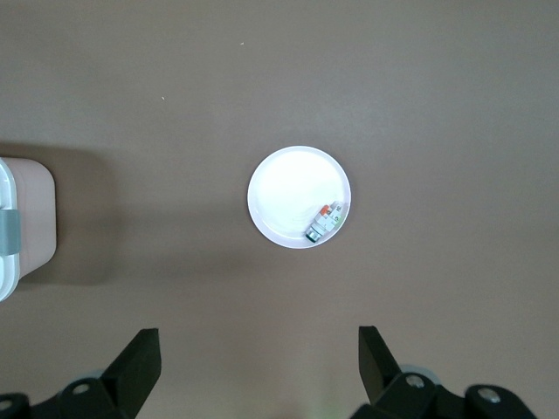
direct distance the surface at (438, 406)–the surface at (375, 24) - 0.623 metres
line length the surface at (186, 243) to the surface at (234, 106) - 0.264 metres
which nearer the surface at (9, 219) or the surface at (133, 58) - the surface at (9, 219)
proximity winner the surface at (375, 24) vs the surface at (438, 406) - the surface at (438, 406)
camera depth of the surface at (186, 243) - 0.632 metres
